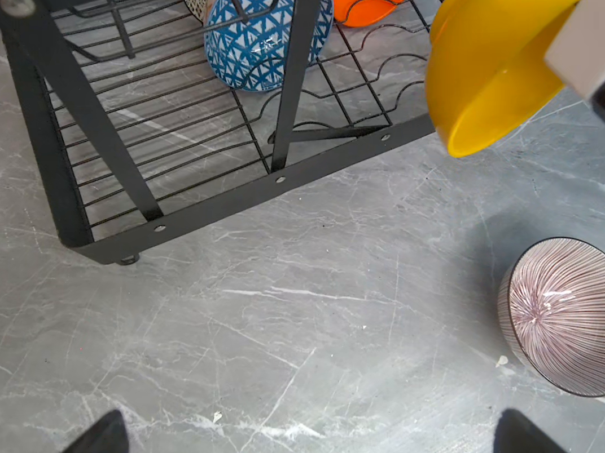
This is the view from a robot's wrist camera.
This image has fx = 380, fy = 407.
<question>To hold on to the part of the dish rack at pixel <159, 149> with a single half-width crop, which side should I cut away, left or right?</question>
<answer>Right.</answer>
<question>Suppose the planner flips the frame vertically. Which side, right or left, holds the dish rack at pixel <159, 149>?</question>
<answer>Left.</answer>
